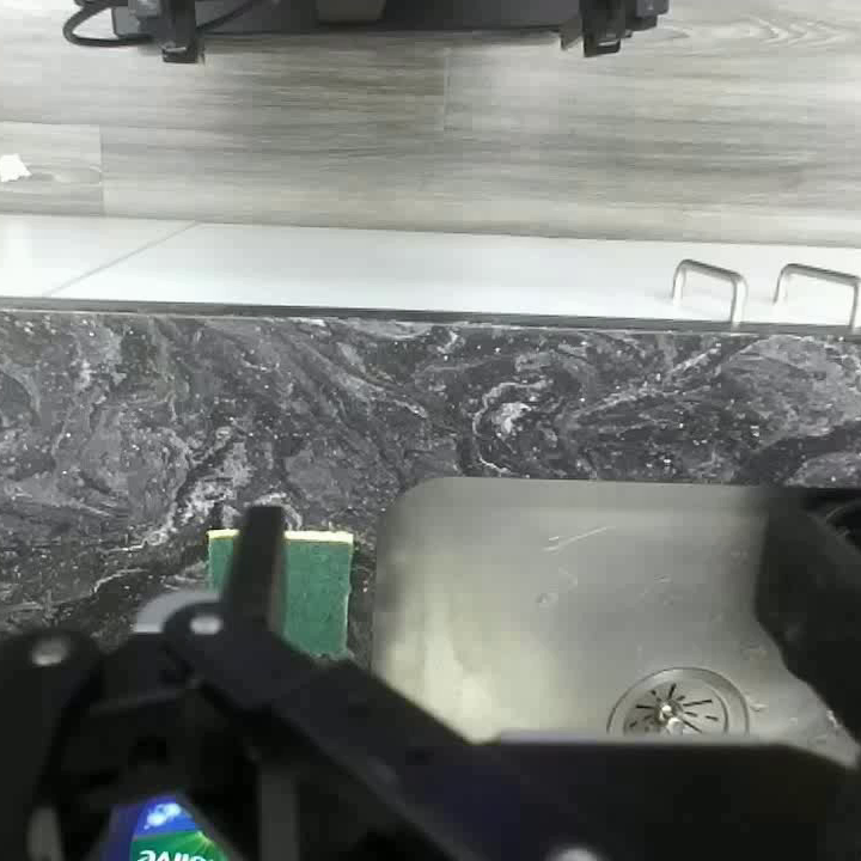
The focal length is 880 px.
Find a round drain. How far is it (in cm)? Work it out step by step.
Position in the image: (683, 701)
Edge pixels: (618, 701), (744, 701)
Apparent span = 744 - 618 = 126 px
True span: about 10.5 cm
Depth = focal length * true span / apparent span = 880 * 10.5 / 126 = 73.3 cm
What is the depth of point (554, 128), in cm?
71.9
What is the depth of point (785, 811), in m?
0.09
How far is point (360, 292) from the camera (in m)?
0.49
